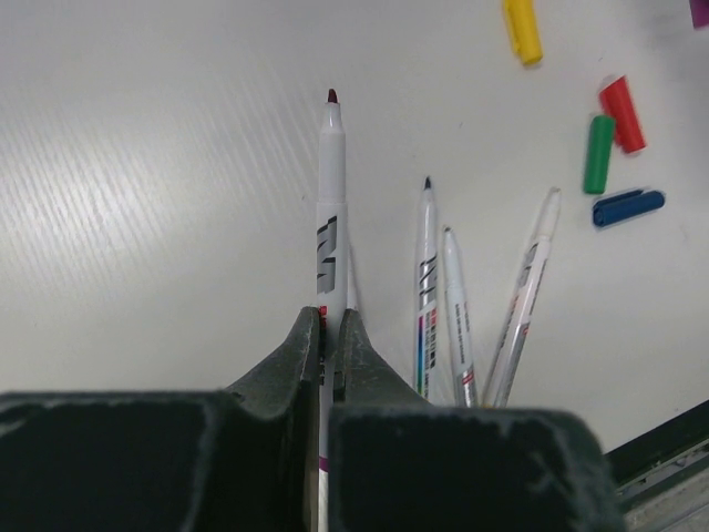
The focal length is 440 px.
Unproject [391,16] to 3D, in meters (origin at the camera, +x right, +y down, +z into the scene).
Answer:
(0.020, -0.132, 0.225)

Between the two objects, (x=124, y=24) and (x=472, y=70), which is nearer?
(x=124, y=24)

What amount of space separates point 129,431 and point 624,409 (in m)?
0.280

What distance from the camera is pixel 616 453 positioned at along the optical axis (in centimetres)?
24.5

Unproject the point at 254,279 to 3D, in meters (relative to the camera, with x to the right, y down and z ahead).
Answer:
(-0.048, 0.005, 0.212)

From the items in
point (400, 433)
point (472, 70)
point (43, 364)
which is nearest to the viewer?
point (400, 433)

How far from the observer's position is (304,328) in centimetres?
12.1

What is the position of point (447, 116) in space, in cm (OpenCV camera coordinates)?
(5.0, -8.1, 22.9)

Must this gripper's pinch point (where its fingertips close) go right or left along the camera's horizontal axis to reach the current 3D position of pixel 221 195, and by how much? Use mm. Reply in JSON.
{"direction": "left", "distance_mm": 65}

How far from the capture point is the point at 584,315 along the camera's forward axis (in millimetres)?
241

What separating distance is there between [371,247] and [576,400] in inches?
5.64

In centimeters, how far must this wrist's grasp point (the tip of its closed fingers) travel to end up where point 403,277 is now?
8.0

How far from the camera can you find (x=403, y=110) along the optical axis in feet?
0.740

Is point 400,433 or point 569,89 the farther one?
point 569,89

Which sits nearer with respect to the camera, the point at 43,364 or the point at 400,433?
the point at 400,433

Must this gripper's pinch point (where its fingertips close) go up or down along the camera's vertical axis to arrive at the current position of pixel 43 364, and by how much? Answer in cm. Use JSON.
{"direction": "down", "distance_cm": 2.5}

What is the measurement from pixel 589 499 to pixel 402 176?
20.6 centimetres

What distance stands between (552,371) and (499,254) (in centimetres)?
7.1

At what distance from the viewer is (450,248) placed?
22.5 centimetres

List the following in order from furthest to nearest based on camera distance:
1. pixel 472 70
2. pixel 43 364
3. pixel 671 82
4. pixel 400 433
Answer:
pixel 671 82
pixel 472 70
pixel 43 364
pixel 400 433

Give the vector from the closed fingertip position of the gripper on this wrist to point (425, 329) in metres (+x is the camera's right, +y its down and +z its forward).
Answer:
(0.035, 0.012, 0.070)

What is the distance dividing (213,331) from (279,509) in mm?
159

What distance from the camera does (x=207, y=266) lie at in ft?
0.685

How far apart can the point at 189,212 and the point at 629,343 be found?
9.80 inches

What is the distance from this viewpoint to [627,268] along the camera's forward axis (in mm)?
246

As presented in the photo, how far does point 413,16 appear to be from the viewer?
0.227m

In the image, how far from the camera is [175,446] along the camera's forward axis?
32mm
